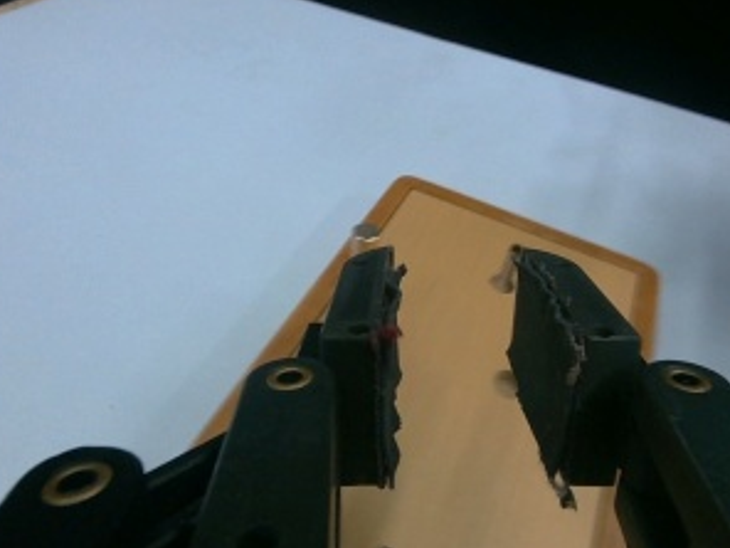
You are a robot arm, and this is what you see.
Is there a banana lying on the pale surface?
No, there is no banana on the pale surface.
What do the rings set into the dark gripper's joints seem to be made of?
Brass-coloured metal
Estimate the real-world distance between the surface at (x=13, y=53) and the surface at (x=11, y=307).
Around 20.7 cm.
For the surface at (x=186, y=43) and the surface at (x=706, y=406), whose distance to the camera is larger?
The surface at (x=186, y=43), it's more distant.
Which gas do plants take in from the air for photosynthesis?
Plants take in carbon dioxide for photosynthesis.
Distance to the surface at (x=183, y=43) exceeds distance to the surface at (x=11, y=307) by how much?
It's 15.3 cm deeper.
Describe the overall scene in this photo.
A dark two-fingered gripper reaches over a flat tan panel with a darker orange-brown rim. The panel rests on a pale bluish-white surface, and a few small objects can be seen on or near it. The area beyond the surface is black.
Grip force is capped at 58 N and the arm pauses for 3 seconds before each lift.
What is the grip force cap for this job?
58 N
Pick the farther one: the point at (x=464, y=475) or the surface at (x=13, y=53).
The surface at (x=13, y=53) is the more distant one.
